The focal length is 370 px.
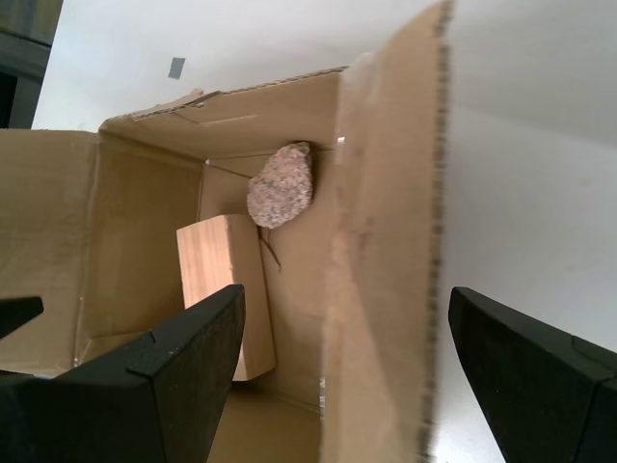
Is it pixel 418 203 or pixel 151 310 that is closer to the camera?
pixel 418 203

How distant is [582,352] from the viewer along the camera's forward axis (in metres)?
0.066

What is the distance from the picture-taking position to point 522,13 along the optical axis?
0.211 meters

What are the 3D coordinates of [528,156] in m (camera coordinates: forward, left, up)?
(0.205, -0.116, 0.042)

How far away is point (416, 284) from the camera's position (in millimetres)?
80

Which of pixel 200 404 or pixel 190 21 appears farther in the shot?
pixel 190 21

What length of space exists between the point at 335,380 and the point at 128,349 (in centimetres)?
8.2

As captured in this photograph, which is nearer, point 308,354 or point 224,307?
point 224,307

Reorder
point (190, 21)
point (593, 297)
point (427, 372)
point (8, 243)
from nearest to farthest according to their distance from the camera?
point (427, 372), point (593, 297), point (8, 243), point (190, 21)

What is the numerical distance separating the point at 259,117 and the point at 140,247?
0.165 m

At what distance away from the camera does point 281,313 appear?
29.0cm

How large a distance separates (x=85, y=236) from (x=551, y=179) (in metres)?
0.312

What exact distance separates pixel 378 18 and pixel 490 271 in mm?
190

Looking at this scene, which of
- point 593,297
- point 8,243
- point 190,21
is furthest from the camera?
point 190,21

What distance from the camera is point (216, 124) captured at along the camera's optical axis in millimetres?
251

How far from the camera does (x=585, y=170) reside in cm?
19.0

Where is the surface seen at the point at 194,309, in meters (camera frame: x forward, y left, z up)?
(0.086, 0.028, -0.017)

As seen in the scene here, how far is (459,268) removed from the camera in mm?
223

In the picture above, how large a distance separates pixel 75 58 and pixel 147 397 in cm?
67.0

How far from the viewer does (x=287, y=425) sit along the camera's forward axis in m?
0.244

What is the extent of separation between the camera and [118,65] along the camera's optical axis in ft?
1.573

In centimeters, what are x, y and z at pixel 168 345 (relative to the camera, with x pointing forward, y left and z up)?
(6.7, 2.7, -2.0)

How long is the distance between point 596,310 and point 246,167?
0.854 ft
